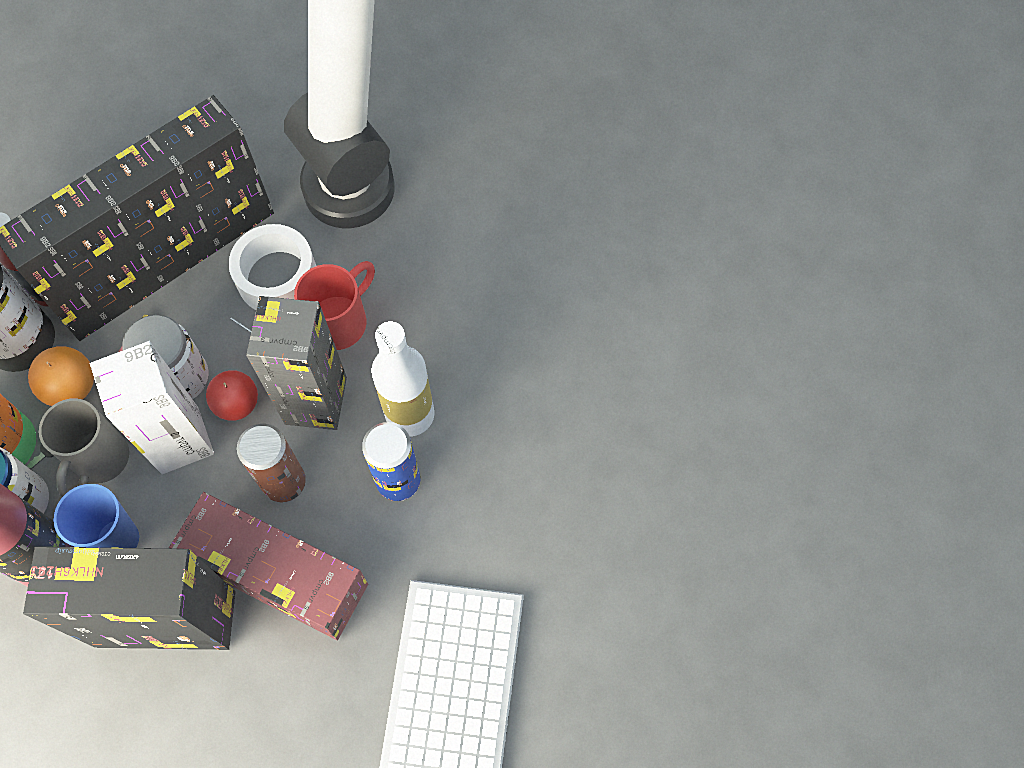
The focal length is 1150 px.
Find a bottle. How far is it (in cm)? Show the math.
Location: (402, 381)
Opposite edges: (375, 384), (426, 373)
Apparent size = sqrt((426 - 375)**2 + (384 - 373)**2) = 52 px
Actual size ~ 5.7 cm
Distance from the camera = focal length * actual size / apparent size = 1150 * 5.7 / 52 = 126.1 cm
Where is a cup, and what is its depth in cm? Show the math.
Location: (94, 519)
Opposite edges: (54, 516), (128, 516)
Apparent size = 128 - 54 = 74 px
Actual size ~ 7.8 cm
Distance from the camera = focal length * actual size / apparent size = 1150 * 7.8 / 74 = 121.2 cm
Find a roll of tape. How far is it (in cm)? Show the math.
Location: (261, 247)
Opposite edges: (232, 278), (310, 250)
Apparent size = sqrt((310 - 232)**2 + (278 - 250)**2) = 83 px
Actual size ~ 10.2 cm
Distance from the camera = focal length * actual size / apparent size = 1150 * 10.2 / 83 = 141.3 cm
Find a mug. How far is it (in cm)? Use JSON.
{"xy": [338, 298], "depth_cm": 145.0}
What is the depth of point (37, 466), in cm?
137.4
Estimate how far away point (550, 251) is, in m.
1.48
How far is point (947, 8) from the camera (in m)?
1.62
